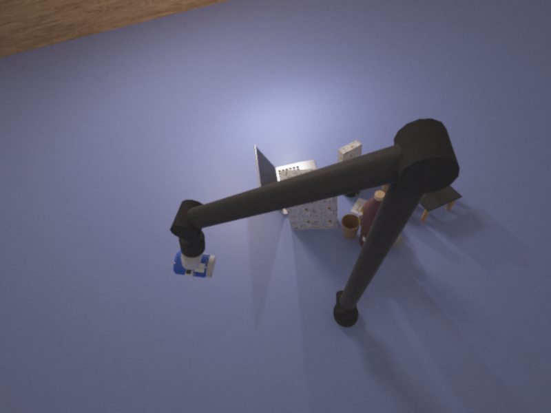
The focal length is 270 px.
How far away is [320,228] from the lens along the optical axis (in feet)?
3.86

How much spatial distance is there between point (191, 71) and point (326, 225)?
1.94m

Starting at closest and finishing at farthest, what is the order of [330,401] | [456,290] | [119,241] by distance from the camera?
[330,401], [456,290], [119,241]

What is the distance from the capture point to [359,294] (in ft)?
2.32

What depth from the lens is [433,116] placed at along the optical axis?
146.4 centimetres

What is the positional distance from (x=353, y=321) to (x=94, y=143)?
202.5cm

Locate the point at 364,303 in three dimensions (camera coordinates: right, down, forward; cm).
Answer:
(31.7, 34.4, 96.5)

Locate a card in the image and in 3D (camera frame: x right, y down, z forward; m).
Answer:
(359,206), at (0.372, 0.002, 1.208)

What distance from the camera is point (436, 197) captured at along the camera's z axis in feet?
3.46

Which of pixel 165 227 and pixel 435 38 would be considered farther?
pixel 435 38

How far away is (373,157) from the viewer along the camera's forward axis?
1.175 feet

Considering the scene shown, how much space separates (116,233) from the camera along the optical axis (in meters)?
1.38

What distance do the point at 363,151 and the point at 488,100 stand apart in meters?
0.75

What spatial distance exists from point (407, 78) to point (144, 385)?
2.06m

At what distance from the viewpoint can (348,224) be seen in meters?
1.12

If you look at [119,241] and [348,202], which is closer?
[348,202]

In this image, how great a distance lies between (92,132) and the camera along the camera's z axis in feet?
6.63

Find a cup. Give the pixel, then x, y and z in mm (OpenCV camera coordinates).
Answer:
[350, 223], at (309, 69, 1114)

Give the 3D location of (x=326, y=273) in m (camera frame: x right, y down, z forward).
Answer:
(0.197, 0.261, 1.055)
